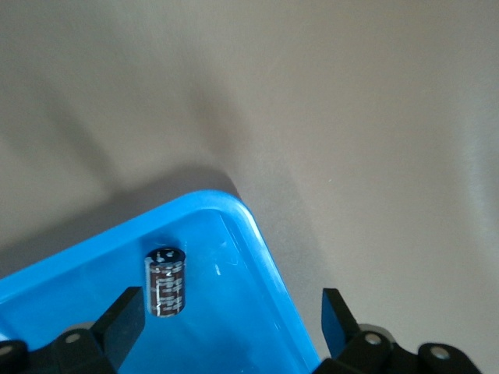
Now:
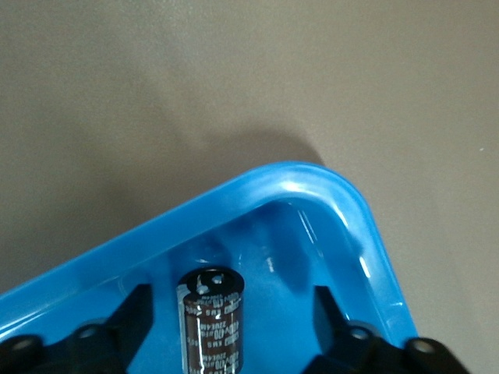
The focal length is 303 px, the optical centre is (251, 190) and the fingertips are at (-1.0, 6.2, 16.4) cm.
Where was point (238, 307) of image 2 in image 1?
[181, 269]
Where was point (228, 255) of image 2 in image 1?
[176, 240]
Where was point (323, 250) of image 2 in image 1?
[235, 240]
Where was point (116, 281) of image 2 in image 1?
[105, 256]
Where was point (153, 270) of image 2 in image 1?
[128, 249]
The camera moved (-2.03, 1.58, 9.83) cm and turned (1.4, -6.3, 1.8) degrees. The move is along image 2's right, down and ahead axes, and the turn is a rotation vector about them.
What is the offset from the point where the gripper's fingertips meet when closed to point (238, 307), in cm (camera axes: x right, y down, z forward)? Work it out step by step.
Match in image 1: (181, 269)
Lens distortion: small
Without the rotation = (181, 269) rotated by (-1.4, 6.3, -1.8) degrees = (218, 277)
Parallax in y = 277 - 307 = -30 px
Pixels from centre = 277 - 190 = 87 px
Depth = (focal length * move down - pixels from centre * move ahead) / parallax = (303 * 1.58 - 87 * 9.83) / (-30) = (478.74 - 855.21) / (-30) = -376.47 / (-30) = 12.5 cm
Right of the camera = (x - centre x) * depth / focal length = (238 - 251) * 12.5 / 303 = -0.5 cm
Down from the camera = (y - centre y) * depth / focal length = (307 - 190) * 12.5 / 303 = 4.8 cm
Offset = (right, down, depth) - fingertips = (-0.5, 4.8, 12.5) - (-1.0, 6.2, 16.4) = (0.5, -1.4, -3.9) cm
If I closed now, would that point be between the fingertips? maybe
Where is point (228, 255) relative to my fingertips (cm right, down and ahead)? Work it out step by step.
Match in image 1: (176, 240)
Lens distortion: small
Without the rotation = (176, 240) rotated by (-1.4, 6.3, -1.8) degrees = (212, 248)
Parallax in x = 212 - 228 = -16 px
Pixels from centre = 212 - 251 = -39 px
Depth = (focal length * move right - pixels from centre * move ahead) / parallax = (303 * (-2.03) - (-39) * 9.83) / (-16) = (-615.09 - (-383.37)) / (-16) = -231.72 / (-16) = 14.5 cm
Right of the camera = (x - centre x) * depth / focal length = (228 - 251) * 14.5 / 303 = -1.1 cm
Down from the camera = (y - centre y) * depth / focal length = (255 - 190) * 14.5 / 303 = 3.1 cm
Offset = (right, down, depth) - fingertips = (-1.1, 3.1, 14.5) - (-1.0, 6.2, 16.4) = (-0.1, -3.1, -1.9) cm
If I closed now, would that point be between the fingertips? no
